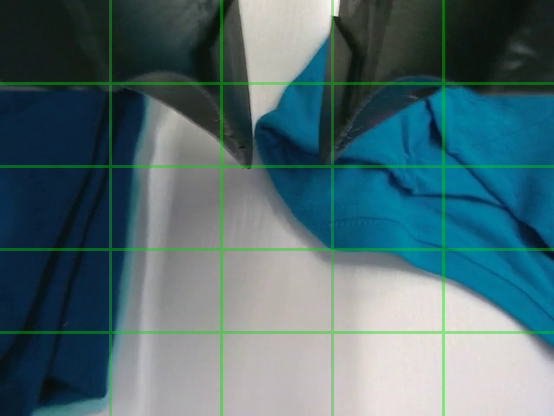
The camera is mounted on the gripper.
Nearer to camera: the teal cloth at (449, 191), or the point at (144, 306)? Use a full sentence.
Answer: Looking at the teal cloth at (449, 191) and the point at (144, 306), what sits nearer the lens is the point at (144, 306).
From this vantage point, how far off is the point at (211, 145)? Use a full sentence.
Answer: Along the camera's viewing axis, the point at (211, 145) is 15.1 centimetres out.
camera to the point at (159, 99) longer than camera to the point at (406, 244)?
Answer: nope
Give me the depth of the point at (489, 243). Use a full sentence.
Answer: From where the picture was taken, the point at (489, 243) is about 17.7 centimetres away.
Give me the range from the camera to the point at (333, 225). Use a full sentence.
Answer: Along the camera's viewing axis, the point at (333, 225) is 15.3 centimetres out.
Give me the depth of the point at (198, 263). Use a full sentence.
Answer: The picture puts the point at (198, 263) at a depth of 13.7 centimetres.
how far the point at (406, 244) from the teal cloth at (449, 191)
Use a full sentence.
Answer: The actual distance between the point at (406, 244) and the teal cloth at (449, 191) is close to 4.0 centimetres.
